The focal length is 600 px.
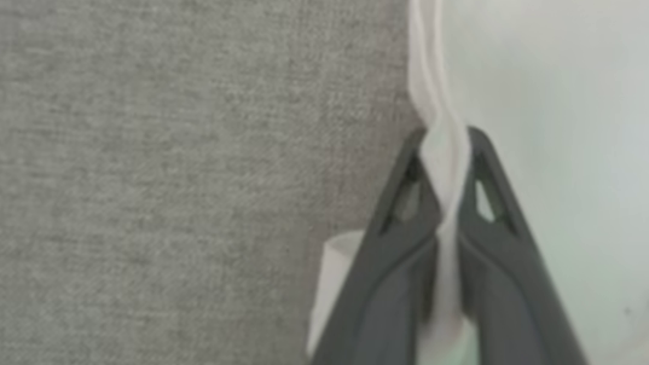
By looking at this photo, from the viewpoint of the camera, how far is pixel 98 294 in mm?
120

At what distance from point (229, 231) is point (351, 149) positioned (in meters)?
0.027

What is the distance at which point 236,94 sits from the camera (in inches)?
4.62

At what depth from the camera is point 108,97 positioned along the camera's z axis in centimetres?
11.9

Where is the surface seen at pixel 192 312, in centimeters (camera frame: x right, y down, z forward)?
(-2.4, 2.4, 11.9)

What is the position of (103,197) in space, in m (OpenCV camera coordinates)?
(-0.040, 0.002, 0.120)

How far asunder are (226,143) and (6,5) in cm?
4.8

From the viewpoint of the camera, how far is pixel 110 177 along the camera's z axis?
0.119 meters

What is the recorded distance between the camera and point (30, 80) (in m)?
0.120

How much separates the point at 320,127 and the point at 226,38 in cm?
2.5

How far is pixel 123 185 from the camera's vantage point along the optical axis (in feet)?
0.391

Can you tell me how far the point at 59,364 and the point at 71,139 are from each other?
41 millimetres

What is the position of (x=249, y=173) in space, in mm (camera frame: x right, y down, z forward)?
(-14, -2, 118)

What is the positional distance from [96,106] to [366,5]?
2.14 inches

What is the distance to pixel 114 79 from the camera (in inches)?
4.67

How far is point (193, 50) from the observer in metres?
0.118

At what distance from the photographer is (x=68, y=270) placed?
12.1 centimetres
